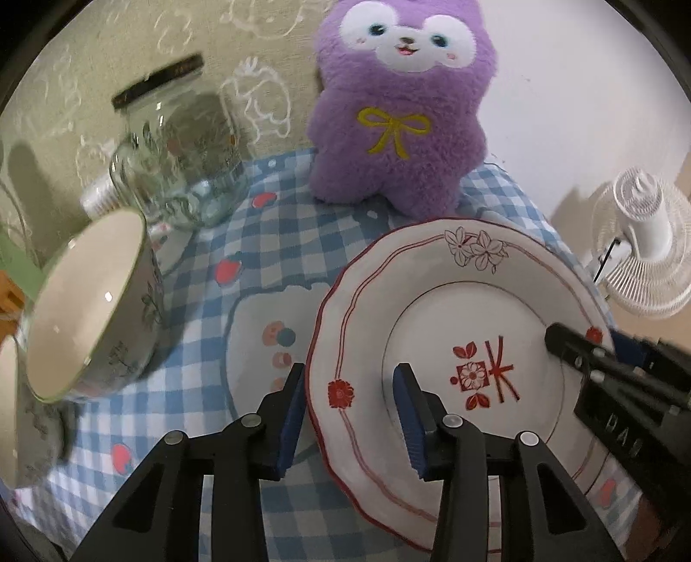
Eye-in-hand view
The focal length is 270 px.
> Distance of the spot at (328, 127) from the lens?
Looking through the camera, the spot at (328, 127) is about 15.0 cm away.
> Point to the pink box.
I can't answer that: there isn't a pink box in the photo.
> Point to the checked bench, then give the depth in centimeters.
(259, 242), 18.1 cm
